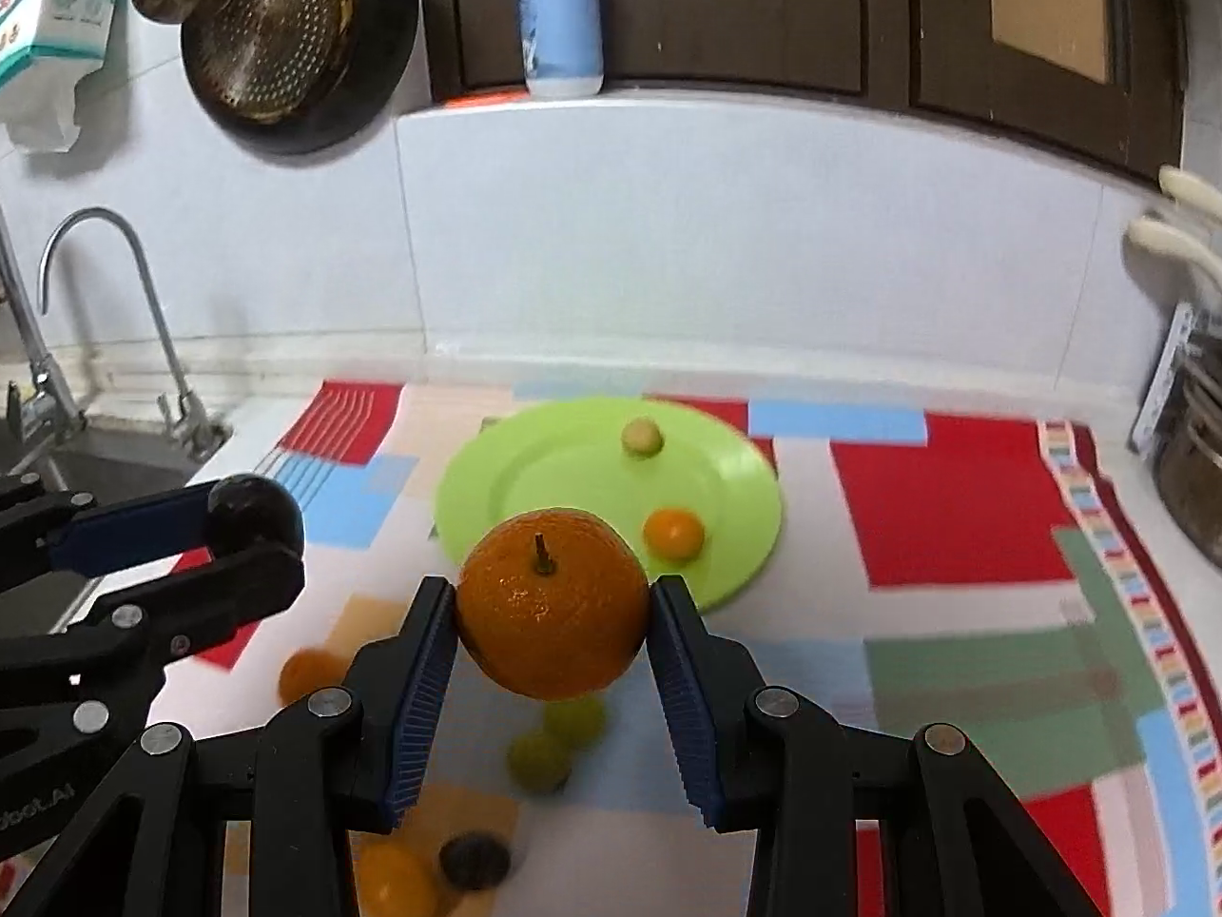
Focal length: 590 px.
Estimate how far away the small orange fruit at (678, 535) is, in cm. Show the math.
Physical size ≈ 3.6 cm
Edges: (642, 526), (703, 541)
Apparent size = √((703 - 642)² + (541 - 526)²) = 63 px
Distance from the camera = focal length × physical size / apparent size = 590 × 3.6 / 63 = 33.7 cm
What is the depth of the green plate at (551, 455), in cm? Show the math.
Physical size ≈ 22.1 cm
Edges: (451, 461), (780, 524)
Apparent size = √((780 - 451)² + (524 - 461)²) = 335 px
Distance from the camera = focal length × physical size / apparent size = 590 × 22.1 / 335 = 38.9 cm
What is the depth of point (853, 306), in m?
0.41
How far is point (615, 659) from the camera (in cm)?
10.7
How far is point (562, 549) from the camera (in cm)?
10.9
